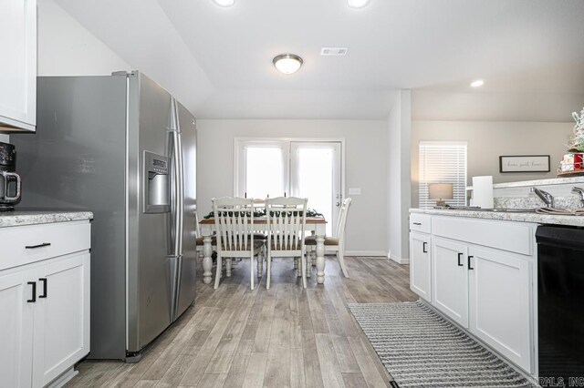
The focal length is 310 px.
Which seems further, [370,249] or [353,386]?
[370,249]

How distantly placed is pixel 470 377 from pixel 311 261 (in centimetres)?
286

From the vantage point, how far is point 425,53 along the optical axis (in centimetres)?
369

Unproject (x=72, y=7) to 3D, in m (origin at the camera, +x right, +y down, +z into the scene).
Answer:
(-1.66, -1.41, 2.34)

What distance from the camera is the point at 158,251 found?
203 cm

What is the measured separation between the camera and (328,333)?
2221 millimetres

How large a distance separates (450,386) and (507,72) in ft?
14.3

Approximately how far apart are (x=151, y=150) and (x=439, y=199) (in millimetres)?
4597

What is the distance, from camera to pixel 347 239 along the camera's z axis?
216 inches

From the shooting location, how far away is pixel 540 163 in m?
5.75

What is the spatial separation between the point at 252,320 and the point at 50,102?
2.00 m

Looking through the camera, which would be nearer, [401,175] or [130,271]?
[130,271]

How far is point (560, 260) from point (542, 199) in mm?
818

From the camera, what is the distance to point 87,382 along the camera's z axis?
1.61m

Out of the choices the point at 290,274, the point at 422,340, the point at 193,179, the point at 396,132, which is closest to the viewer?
the point at 422,340

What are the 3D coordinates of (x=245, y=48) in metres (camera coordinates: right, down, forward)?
(-0.55, -1.69, 3.60)

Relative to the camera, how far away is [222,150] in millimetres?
5570

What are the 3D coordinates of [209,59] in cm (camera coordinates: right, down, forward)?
(-104, -170, 390)

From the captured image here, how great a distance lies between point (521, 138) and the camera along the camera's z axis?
576cm

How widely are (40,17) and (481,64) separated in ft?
15.0

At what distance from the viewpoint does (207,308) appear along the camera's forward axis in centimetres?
277

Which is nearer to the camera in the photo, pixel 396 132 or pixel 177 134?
pixel 177 134

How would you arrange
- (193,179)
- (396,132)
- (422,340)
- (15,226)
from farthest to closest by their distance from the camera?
(396,132) > (193,179) > (422,340) > (15,226)
